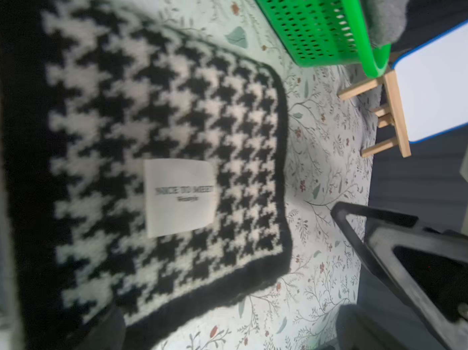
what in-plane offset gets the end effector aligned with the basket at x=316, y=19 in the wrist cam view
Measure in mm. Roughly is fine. 89 millimeters right, 128 millimeters up
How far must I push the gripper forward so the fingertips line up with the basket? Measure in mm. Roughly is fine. 211 millimeters
